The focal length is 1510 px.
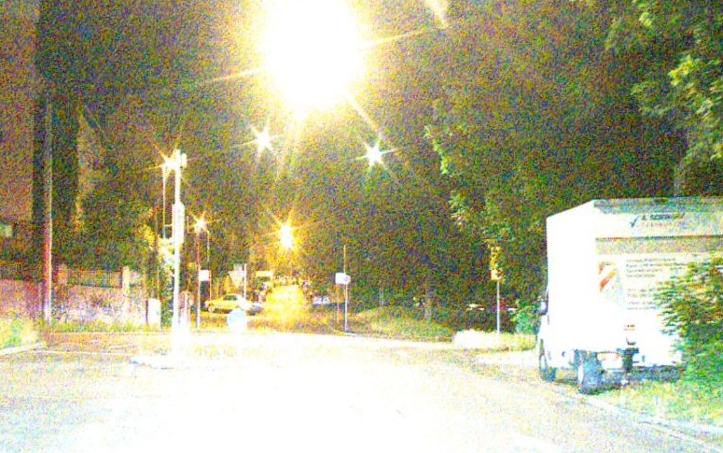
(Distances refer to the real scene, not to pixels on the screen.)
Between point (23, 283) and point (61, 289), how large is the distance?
6.11 feet

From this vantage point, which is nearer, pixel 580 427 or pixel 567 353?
pixel 580 427

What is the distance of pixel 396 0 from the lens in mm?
37244

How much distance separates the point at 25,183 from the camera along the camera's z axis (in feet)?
212

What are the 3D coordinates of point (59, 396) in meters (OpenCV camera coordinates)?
(-4.38, 2.34, 21.64)

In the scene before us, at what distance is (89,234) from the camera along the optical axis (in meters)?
74.8

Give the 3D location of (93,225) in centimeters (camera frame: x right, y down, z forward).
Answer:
(-1219, -3, 6818)

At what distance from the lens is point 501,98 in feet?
117

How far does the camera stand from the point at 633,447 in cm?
1643

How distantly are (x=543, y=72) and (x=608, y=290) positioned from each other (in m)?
12.2

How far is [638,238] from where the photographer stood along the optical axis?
2393cm

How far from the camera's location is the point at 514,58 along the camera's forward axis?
3558 centimetres

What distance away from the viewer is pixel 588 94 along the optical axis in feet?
133

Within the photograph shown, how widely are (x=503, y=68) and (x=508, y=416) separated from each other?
16.4m

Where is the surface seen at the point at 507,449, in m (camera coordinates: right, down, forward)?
(1.55, 2.24, 15.88)

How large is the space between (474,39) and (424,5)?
1.47 metres

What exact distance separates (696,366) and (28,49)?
48.5 meters

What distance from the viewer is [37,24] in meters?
65.6

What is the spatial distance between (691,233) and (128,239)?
154 ft
